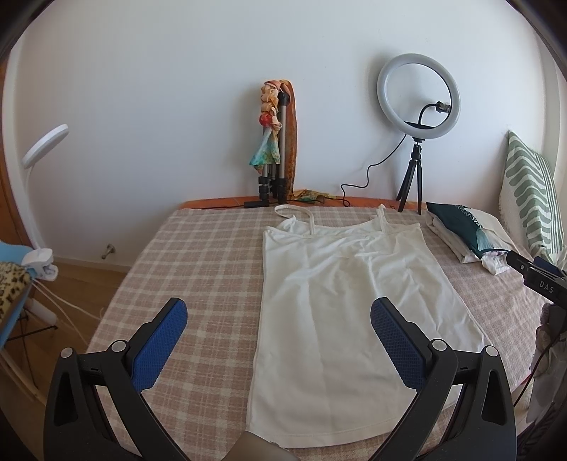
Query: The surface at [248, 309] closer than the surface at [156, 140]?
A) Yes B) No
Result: A) Yes
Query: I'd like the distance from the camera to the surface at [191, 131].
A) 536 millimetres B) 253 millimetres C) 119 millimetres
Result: A) 536 millimetres
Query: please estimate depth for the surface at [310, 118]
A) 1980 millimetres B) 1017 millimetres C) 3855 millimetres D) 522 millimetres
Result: D) 522 millimetres
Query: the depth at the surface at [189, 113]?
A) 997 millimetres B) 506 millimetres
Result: B) 506 millimetres
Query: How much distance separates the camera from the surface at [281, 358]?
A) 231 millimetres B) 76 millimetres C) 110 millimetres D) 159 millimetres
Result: A) 231 millimetres
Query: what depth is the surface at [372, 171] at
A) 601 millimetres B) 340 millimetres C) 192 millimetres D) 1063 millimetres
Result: A) 601 millimetres
